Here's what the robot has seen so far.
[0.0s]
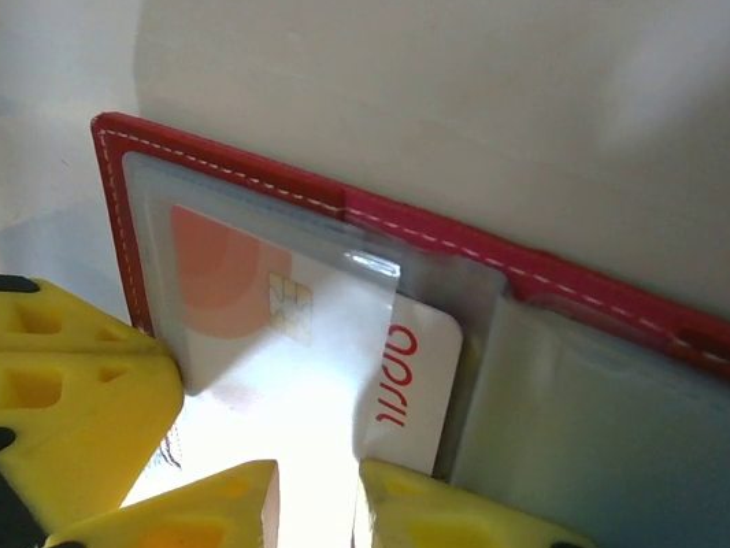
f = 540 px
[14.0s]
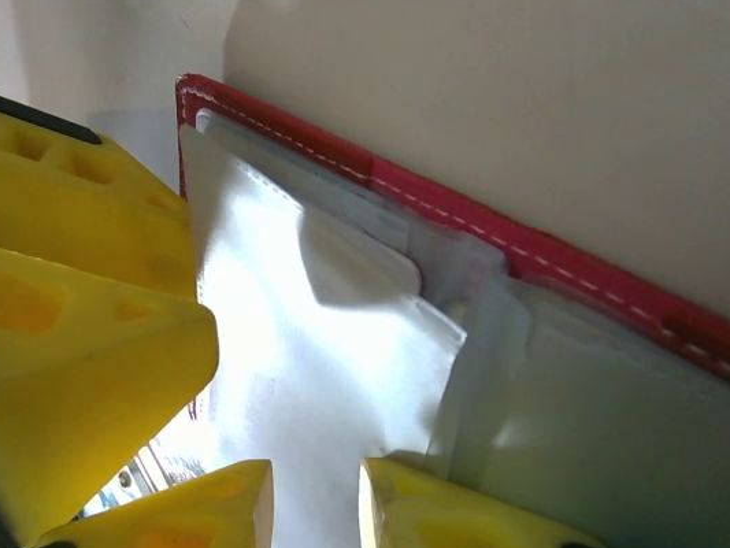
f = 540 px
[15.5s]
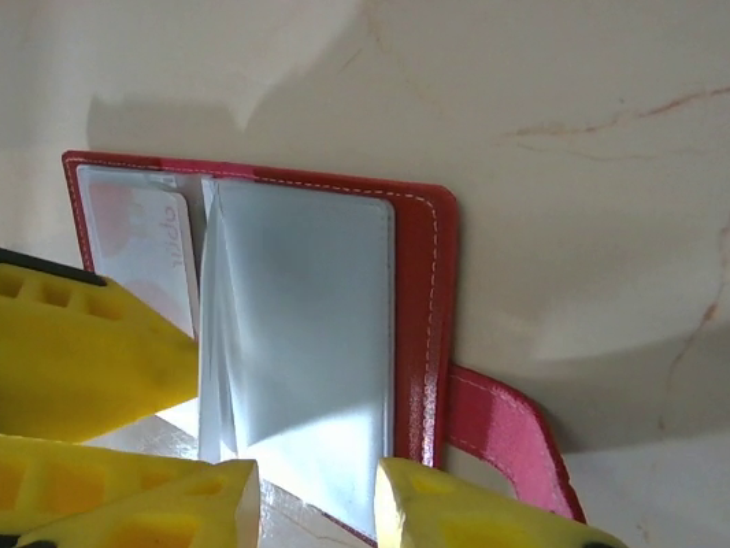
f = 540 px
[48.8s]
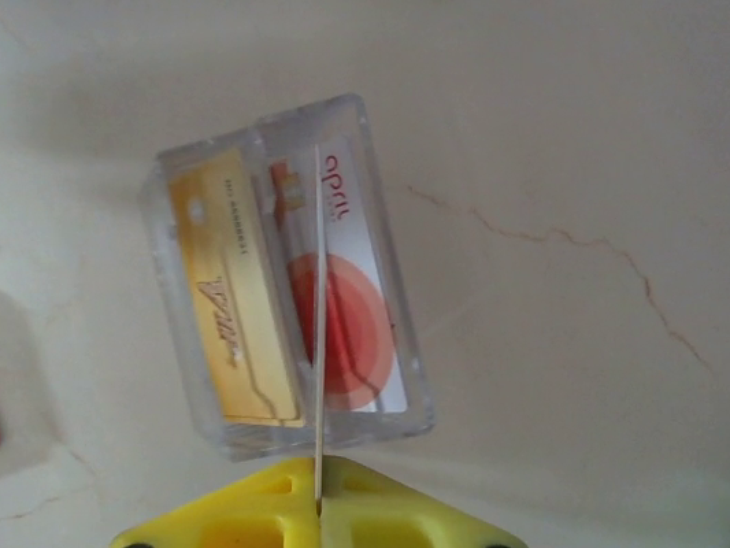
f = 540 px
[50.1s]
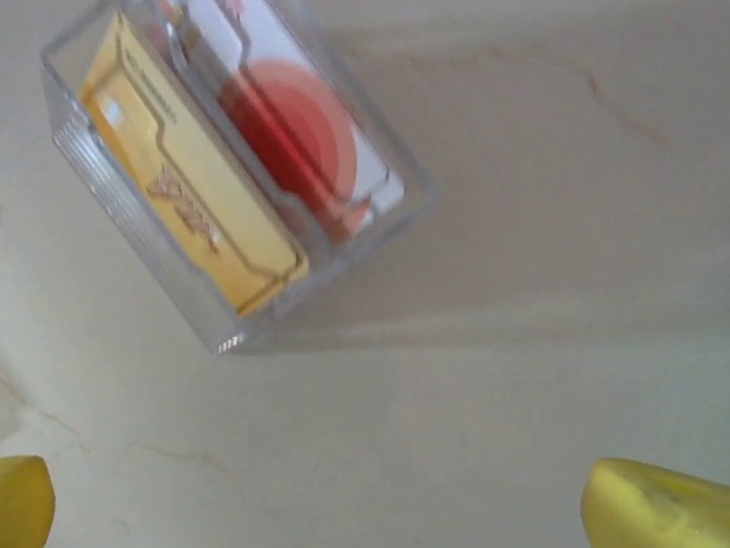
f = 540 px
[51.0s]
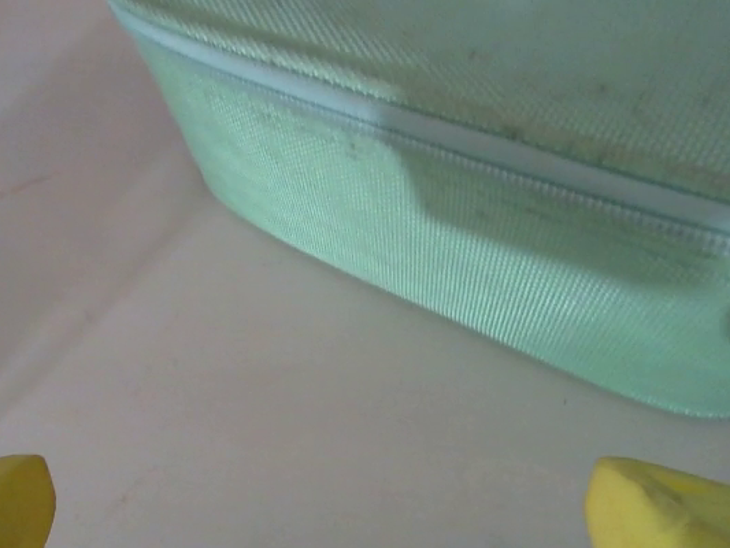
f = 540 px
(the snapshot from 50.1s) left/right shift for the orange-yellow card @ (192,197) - left 3.8 cm
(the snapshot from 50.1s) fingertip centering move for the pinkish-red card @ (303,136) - left 0.4 cm; up 4.4 cm
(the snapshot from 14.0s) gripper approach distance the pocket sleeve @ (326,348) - 1.1 cm
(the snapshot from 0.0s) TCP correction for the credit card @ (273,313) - left 0.8 cm; up 2.9 cm
